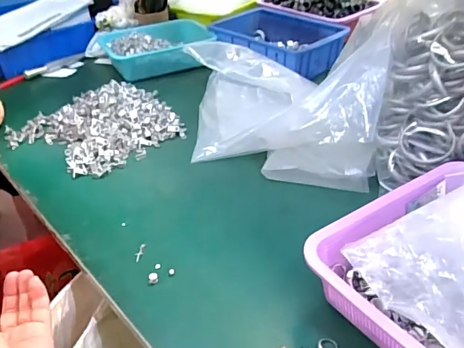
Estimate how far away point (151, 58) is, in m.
1.004
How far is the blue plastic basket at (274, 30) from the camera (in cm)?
104.7
